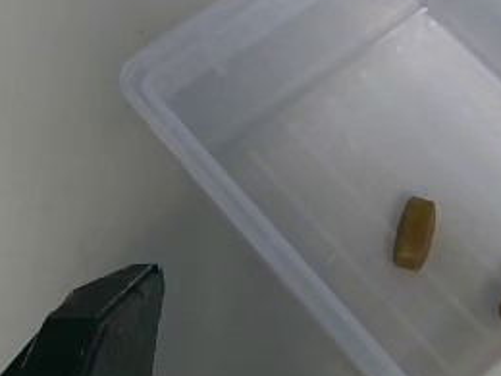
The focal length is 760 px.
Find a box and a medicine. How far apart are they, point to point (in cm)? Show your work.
Box: at (432, 149), depth ≈ 20.7 cm
Medicine: at (417, 230), depth ≈ 18.8 cm
Gap in the image plane ≈ 2.3 cm
Depth gap = 20.7 - 18.8 = 1.9 cm
Distance = √(gap in the image plane² + depth gap²) = √(2.3² + 1.9²) = 3.0 cm
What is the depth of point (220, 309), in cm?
19.0
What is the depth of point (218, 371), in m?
0.184
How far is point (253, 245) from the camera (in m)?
0.195
